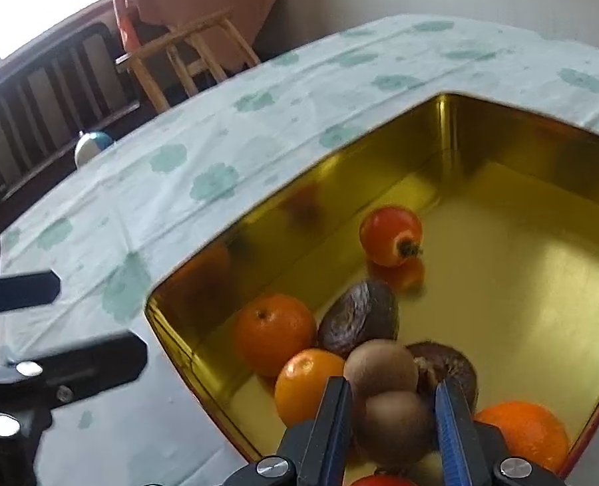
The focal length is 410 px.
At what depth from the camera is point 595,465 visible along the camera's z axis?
0.109m

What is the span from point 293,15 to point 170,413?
219.2cm

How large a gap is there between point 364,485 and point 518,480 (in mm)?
64

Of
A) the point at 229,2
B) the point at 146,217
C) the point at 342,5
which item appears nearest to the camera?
the point at 146,217

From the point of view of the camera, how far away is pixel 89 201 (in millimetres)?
408

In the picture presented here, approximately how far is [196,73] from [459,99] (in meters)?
1.053

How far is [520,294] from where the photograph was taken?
179mm

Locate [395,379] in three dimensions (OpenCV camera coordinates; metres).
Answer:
(0.027, 0.040, 0.111)

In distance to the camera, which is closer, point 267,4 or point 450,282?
point 450,282

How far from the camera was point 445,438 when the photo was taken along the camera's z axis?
8.6 centimetres

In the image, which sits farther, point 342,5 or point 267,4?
point 267,4

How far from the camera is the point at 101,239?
0.338 metres

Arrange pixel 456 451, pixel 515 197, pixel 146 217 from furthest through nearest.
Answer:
pixel 146 217 → pixel 515 197 → pixel 456 451

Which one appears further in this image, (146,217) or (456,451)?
(146,217)

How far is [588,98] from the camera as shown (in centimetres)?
30.5

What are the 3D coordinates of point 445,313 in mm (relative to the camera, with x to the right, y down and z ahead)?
(69, 34, 185)

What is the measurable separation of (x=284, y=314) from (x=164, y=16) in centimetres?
211.7

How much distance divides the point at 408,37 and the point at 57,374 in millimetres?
583

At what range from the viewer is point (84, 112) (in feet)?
7.383

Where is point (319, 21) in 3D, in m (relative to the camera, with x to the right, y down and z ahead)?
(0.043, -1.074, 1.788)

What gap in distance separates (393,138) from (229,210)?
0.424 feet

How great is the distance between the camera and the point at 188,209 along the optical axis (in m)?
0.325

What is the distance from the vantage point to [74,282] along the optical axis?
0.305 m
